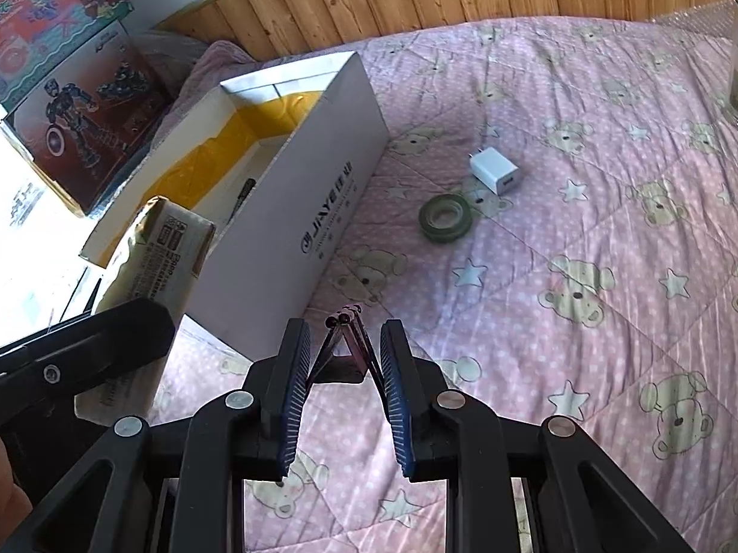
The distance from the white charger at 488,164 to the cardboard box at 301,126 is 0.17 m.
